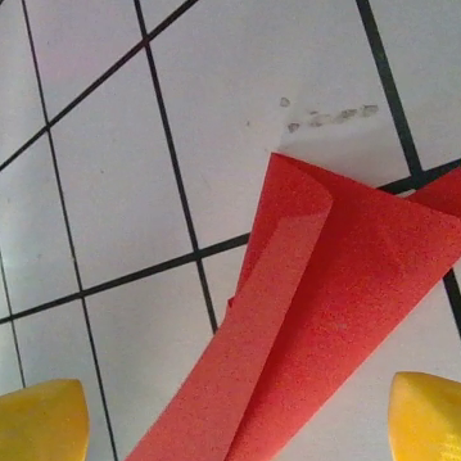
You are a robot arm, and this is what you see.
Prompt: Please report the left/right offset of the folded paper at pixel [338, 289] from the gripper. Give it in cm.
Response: 3.2 to the right

